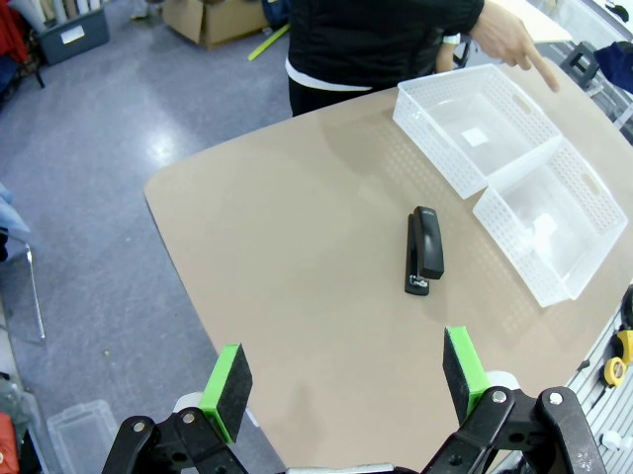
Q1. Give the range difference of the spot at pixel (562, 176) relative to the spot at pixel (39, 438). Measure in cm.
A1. -24.8

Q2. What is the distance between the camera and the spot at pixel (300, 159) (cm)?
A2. 53.0

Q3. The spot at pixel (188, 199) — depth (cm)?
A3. 47.5

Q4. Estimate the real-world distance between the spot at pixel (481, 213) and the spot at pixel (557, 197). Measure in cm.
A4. 22.9

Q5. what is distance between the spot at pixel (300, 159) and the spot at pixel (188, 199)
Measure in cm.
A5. 17.6

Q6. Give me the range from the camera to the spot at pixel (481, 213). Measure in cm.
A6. 51.3

